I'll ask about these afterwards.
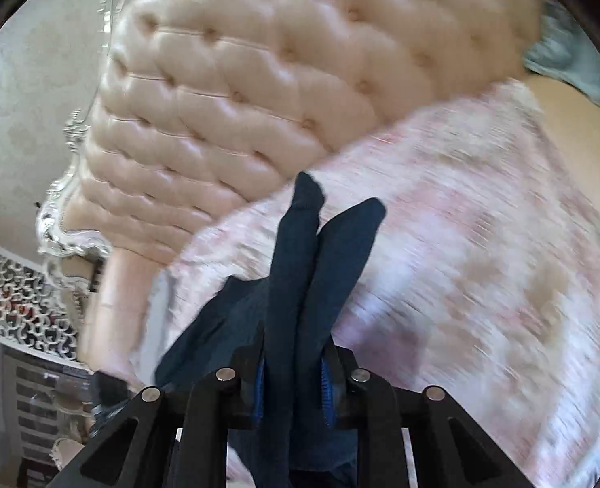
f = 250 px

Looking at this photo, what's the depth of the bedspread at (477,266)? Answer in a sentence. In this image, the depth of the bedspread at (477,266) is roughly 20.5 cm.
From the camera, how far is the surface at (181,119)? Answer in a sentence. By my estimate, the surface at (181,119) is 43.0 cm from the camera.
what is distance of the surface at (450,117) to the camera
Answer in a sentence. The range from the camera to the surface at (450,117) is 30.2 cm.
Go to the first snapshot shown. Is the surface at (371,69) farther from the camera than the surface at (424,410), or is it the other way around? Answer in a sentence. Between the surface at (371,69) and the surface at (424,410), the one lying at greater depth is the surface at (371,69).
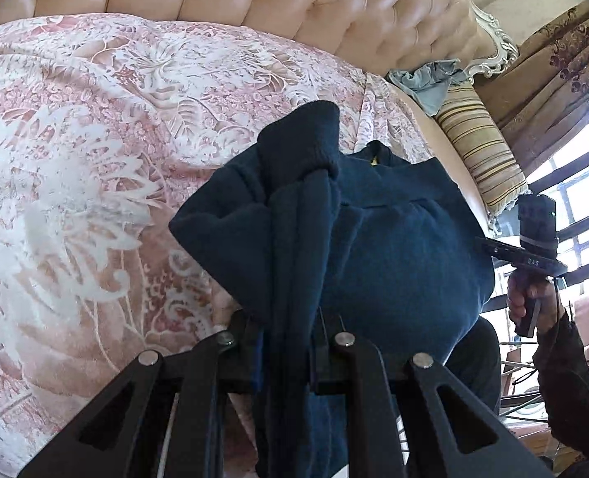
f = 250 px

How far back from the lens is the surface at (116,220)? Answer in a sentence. The surface at (116,220) lies at roughly 12.3 cm from the camera.
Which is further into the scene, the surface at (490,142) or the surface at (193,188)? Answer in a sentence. For the surface at (490,142) versus the surface at (193,188), the deeper object is the surface at (490,142).
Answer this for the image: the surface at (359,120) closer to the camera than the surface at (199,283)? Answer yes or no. no
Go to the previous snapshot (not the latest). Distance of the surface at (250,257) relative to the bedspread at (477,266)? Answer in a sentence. Measured point to point, the bedspread at (477,266) and the surface at (250,257) are 37.6 cm apart.
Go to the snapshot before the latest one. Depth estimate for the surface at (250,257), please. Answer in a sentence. The z-distance from the camera to the surface at (250,257) is 46.5 cm.
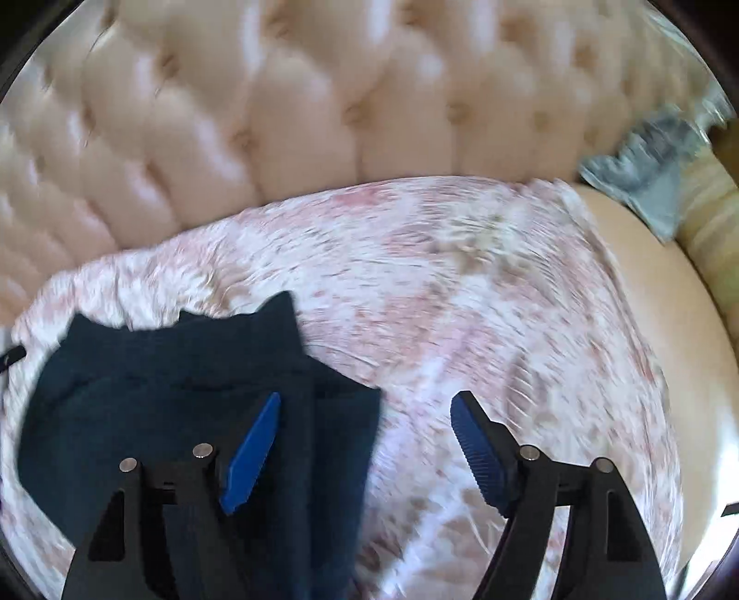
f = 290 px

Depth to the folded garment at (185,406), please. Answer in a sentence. The folded garment at (185,406) has a depth from the camera of 14.0 cm.
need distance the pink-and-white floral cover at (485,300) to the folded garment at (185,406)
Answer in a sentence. A string stretched from the pink-and-white floral cover at (485,300) to the folded garment at (185,406) would measure 21.6 cm.
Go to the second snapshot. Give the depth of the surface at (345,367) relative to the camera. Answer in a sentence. Along the camera's viewing axis, the surface at (345,367) is 7.1 cm out.
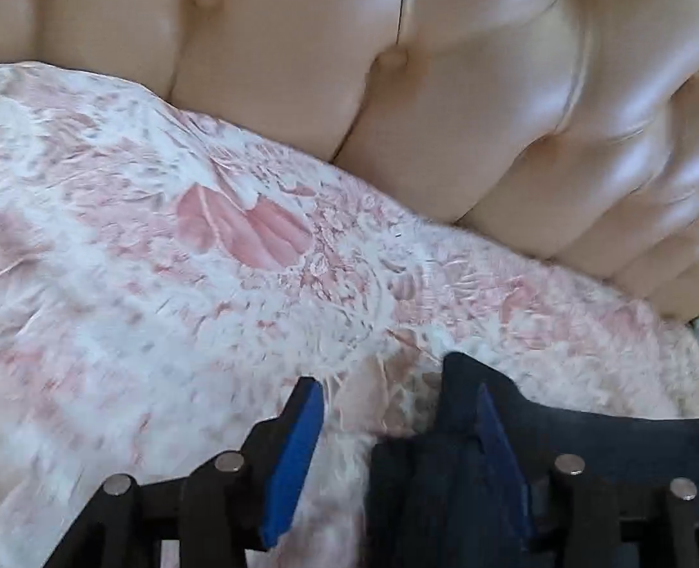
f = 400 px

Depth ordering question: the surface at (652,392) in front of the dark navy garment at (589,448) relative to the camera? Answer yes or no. no
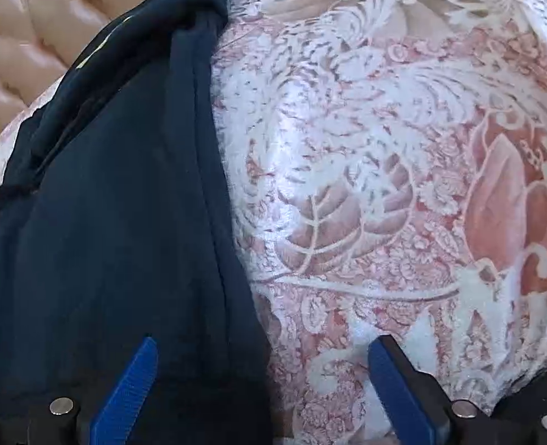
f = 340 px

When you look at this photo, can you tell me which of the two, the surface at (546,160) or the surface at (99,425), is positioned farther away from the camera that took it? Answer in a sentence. Depth comparison of the surface at (546,160) and the surface at (99,425): the farther is the surface at (546,160).
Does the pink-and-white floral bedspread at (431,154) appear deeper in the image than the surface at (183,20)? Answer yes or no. no
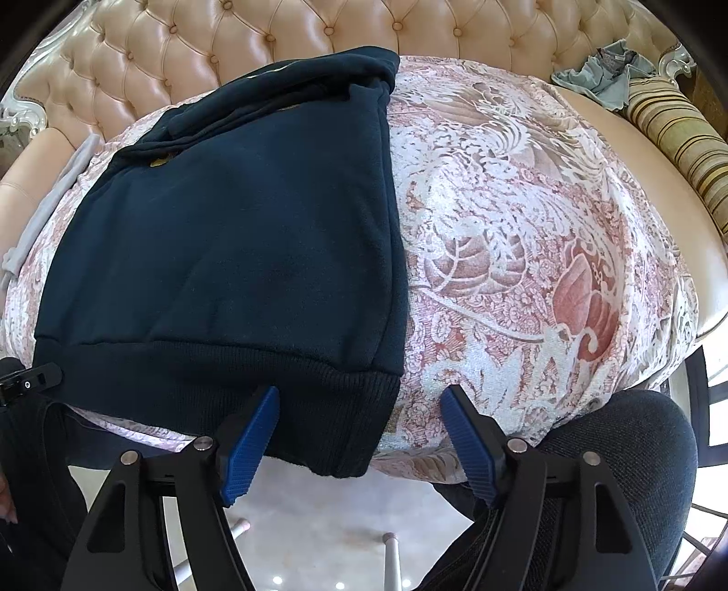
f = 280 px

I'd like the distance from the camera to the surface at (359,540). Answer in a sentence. The depth of the surface at (359,540) is 48.5 cm.
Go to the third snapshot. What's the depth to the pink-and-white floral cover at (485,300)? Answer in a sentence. The pink-and-white floral cover at (485,300) lies at roughly 20.0 cm from the camera.
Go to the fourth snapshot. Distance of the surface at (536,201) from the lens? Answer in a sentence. By my estimate, the surface at (536,201) is 32.6 cm from the camera.
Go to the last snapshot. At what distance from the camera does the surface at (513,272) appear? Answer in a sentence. Seen from the camera, the surface at (513,272) lies at a depth of 12.5 cm.
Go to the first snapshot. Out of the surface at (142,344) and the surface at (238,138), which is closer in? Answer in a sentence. In the comparison between the surface at (142,344) and the surface at (238,138), the closer to the camera is the surface at (238,138).
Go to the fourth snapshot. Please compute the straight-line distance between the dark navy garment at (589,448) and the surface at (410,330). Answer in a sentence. The Euclidean distance from the dark navy garment at (589,448) to the surface at (410,330) measures 15.3 cm.
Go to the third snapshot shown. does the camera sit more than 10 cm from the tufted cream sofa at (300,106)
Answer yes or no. yes
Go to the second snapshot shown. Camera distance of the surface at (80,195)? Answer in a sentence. Along the camera's viewing axis, the surface at (80,195) is 11.1 cm out.
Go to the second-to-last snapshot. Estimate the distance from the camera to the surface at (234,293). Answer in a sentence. Relative to the camera, the surface at (234,293) sits at a depth of 11.9 cm.
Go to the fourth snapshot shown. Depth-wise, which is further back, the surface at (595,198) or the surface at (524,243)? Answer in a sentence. Comparing the surface at (595,198) with the surface at (524,243), the object at greater depth is the surface at (524,243).
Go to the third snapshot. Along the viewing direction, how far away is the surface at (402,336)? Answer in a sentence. The z-distance from the camera to the surface at (402,336) is 18.9 cm.
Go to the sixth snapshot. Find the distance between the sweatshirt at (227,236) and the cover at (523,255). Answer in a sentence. distance from the sweatshirt at (227,236) to the cover at (523,255) is roughly 15.8 cm
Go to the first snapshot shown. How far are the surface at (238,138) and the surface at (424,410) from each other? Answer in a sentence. The surface at (238,138) and the surface at (424,410) are 52.3 cm apart.
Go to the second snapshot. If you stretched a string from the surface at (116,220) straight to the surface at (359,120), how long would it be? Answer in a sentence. The real-world distance between the surface at (116,220) and the surface at (359,120) is approximately 32.2 cm.
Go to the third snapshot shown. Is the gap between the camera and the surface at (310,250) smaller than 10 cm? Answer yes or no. no
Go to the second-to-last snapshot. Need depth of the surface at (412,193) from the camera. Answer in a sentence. The surface at (412,193) appears at a camera distance of 12.0 cm.
